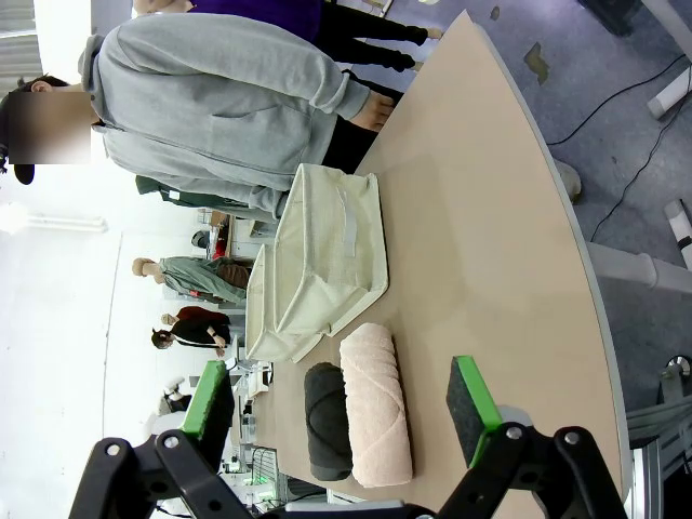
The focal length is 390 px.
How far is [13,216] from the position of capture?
10.672 ft

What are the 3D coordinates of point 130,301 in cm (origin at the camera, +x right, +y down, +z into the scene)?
(-265.7, 41.9, 429.4)

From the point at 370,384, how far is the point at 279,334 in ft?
1.213

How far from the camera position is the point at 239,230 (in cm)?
422.5

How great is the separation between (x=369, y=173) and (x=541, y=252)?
42.8 cm

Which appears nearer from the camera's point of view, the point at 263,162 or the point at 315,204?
the point at 315,204

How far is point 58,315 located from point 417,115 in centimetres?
489.3

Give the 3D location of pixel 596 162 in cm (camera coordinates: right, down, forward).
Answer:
(82.9, -34.7, 108.9)

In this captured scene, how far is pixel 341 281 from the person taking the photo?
557 millimetres

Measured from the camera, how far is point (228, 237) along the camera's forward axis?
4.354 meters

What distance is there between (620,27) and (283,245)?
1297 millimetres

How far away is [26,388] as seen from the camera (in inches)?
125.72

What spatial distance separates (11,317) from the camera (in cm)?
346.8

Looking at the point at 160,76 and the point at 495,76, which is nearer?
the point at 495,76

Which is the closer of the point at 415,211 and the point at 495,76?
the point at 495,76

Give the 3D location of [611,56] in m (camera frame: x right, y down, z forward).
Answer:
(0.905, -0.720, 0.982)

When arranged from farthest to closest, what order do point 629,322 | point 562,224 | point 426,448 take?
point 629,322
point 426,448
point 562,224

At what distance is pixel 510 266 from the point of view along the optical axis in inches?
13.76

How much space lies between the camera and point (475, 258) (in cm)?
40.2

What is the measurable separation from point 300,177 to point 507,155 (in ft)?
1.248

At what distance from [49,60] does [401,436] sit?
378.7 cm

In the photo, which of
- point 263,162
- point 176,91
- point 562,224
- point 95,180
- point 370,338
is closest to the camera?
point 562,224

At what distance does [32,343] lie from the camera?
136.73 inches
